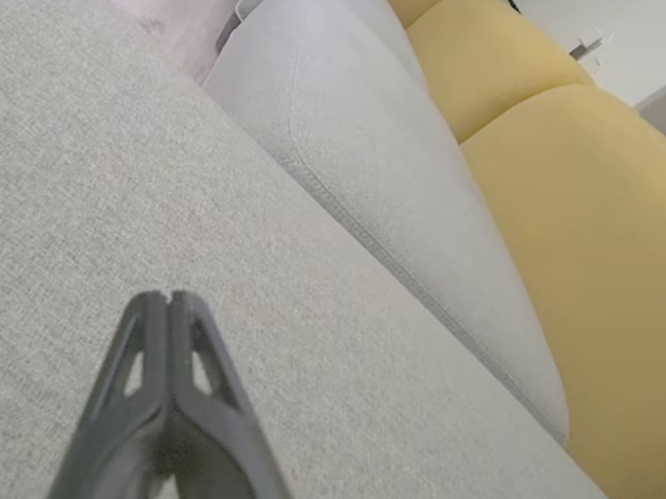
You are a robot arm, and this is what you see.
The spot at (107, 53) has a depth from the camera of 32.3 cm.
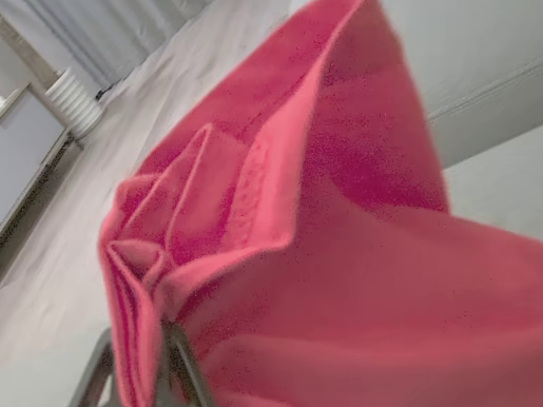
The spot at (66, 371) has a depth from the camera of 44.0 cm.
